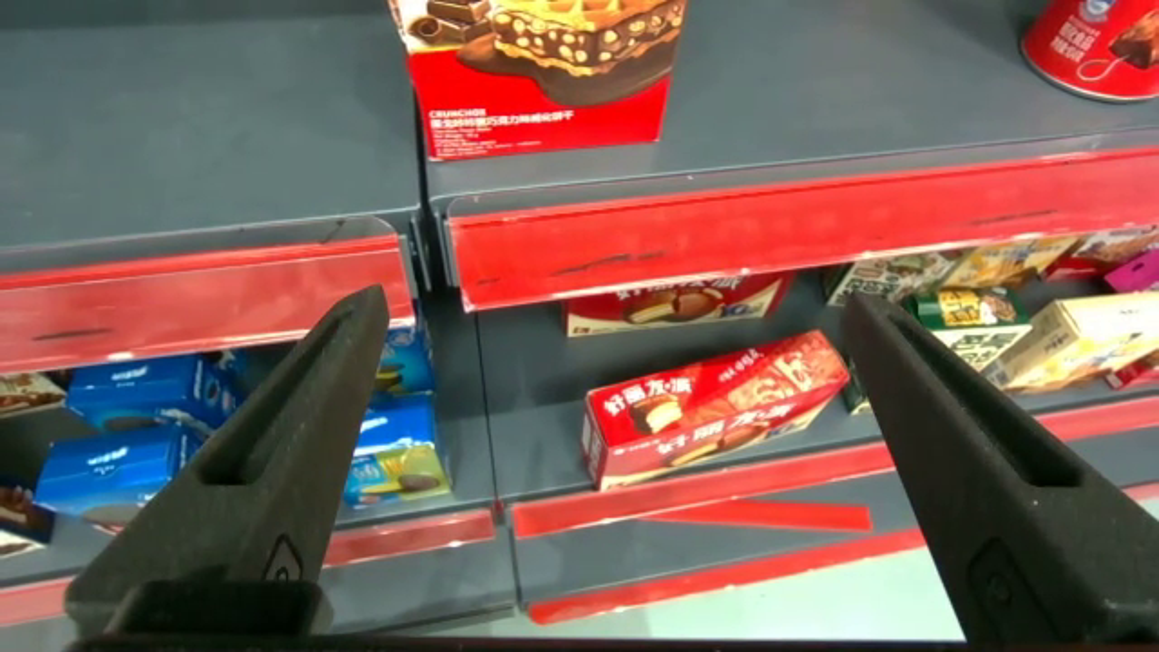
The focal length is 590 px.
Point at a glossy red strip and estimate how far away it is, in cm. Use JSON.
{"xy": [540, 254], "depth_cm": 22.5}
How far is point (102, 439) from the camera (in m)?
0.43
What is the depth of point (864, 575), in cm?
101.2
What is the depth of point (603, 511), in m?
0.55
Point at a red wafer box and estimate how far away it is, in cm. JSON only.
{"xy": [690, 413], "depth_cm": 47.8}
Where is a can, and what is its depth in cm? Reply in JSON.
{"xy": [1092, 37], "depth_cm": 24.3}
